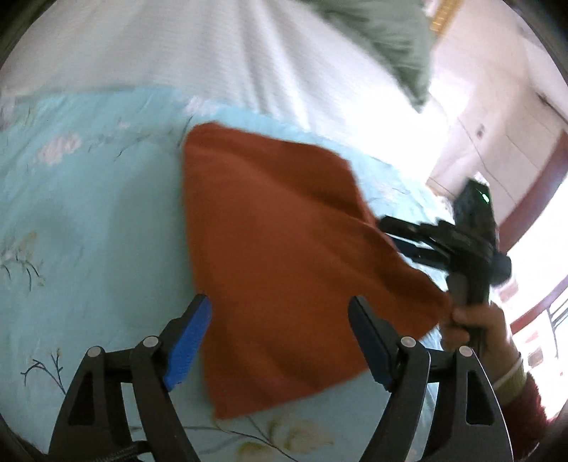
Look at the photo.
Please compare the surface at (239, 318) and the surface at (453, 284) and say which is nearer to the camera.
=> the surface at (239, 318)
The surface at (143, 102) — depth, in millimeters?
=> around 251mm
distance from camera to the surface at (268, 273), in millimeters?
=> around 176mm
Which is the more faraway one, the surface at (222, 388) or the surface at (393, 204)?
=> the surface at (393, 204)
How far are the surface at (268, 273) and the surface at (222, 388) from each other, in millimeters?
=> around 97mm
